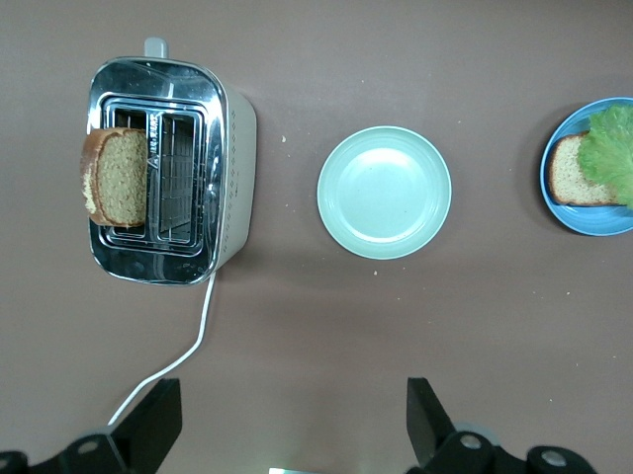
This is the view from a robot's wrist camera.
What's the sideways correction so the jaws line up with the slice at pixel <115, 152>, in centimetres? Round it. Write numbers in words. left by twenty centimetres
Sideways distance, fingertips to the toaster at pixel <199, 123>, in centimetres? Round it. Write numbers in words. left by twelve centimetres
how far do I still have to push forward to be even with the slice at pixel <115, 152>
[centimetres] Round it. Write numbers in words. twenty-four centimetres
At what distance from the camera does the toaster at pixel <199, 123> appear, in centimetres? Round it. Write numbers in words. forty-one centimetres
